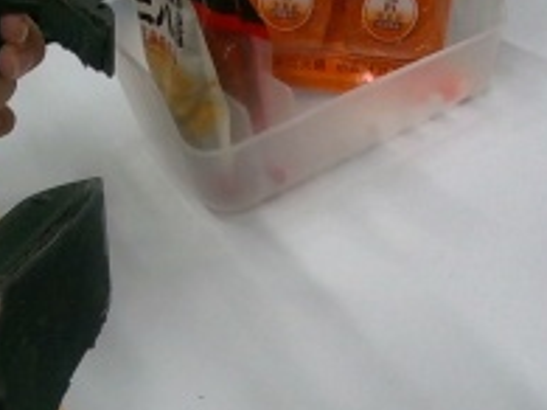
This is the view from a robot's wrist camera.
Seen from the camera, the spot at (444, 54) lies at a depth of 0.351m.
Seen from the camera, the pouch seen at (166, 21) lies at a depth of 0.300m.
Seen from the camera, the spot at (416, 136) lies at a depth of 0.379m.
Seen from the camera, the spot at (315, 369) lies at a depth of 0.265m.
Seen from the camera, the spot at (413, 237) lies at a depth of 0.315m.
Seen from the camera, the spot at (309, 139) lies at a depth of 0.335m.
